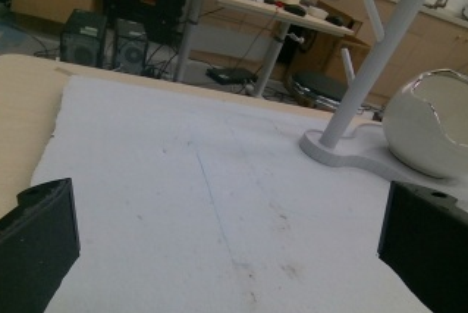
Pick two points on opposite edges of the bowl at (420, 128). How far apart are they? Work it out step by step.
Actual span ≈ 13.3 cm
Opposite edges: (445, 69), (445, 177)
Apparent span = 177 - 69 = 108 px
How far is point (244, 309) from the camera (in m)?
0.192
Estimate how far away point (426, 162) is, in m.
0.366
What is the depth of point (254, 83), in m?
2.334
